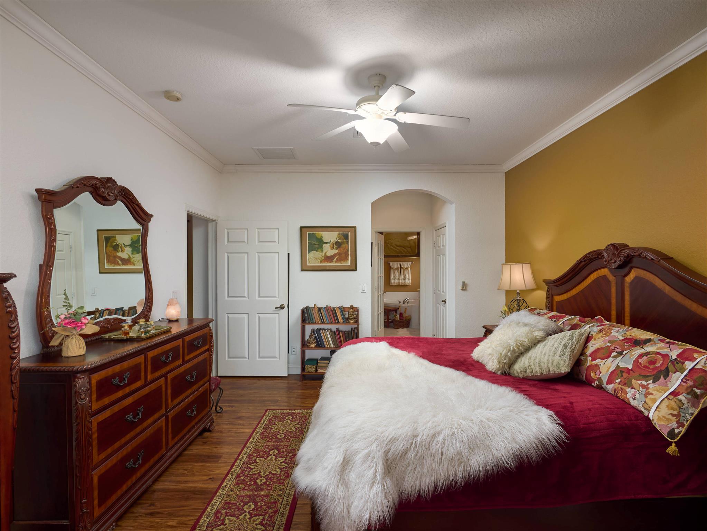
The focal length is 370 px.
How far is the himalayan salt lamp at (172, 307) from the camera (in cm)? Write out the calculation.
Endpoints: (172, 297), (172, 320)
Physical size ≈ 19.8 cm
Size in pixels = 320 − 297 = 23 px
Depth = focal length × physical size ÷ size in pixels = 370 × 19.8 ÷ 23 = 318.5 cm
